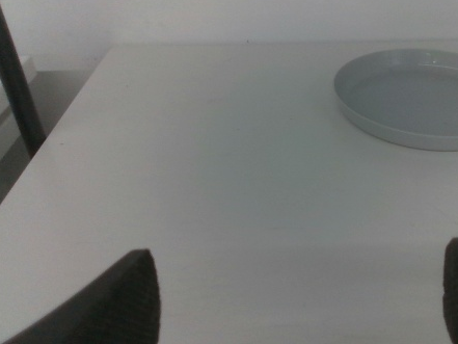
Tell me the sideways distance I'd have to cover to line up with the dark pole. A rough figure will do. The lateral move that lines the hand up with the dark pole is 0.24m left.
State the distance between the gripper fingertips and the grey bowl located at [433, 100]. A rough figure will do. Distance from the fingertips to the grey bowl: 0.40m.
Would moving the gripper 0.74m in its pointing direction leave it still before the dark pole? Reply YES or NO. NO.
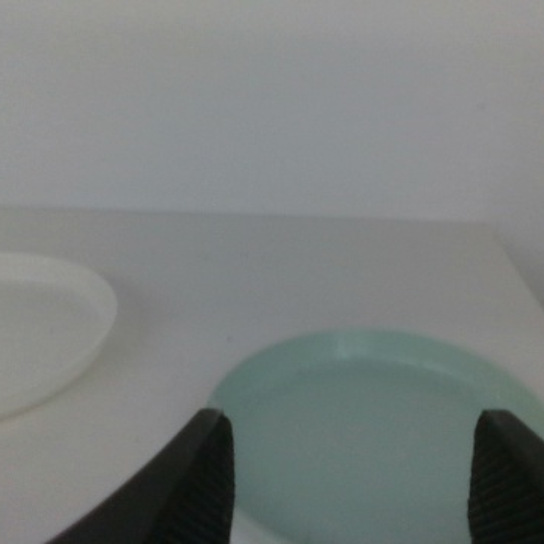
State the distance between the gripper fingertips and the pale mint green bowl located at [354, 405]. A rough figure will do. Distance from the fingertips to the pale mint green bowl: 0.28m.
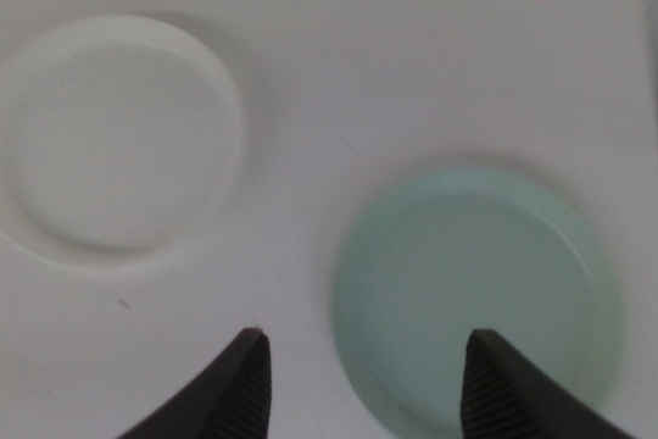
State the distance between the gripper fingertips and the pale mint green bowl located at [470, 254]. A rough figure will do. Distance from the fingertips to the pale mint green bowl: 0.27m.
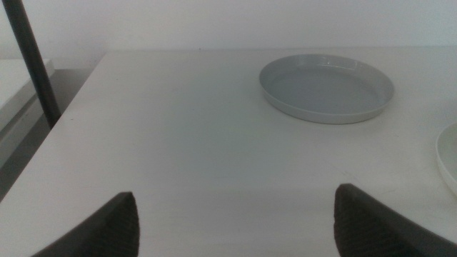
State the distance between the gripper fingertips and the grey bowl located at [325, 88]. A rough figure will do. Distance from the fingertips to the grey bowl: 0.40m.
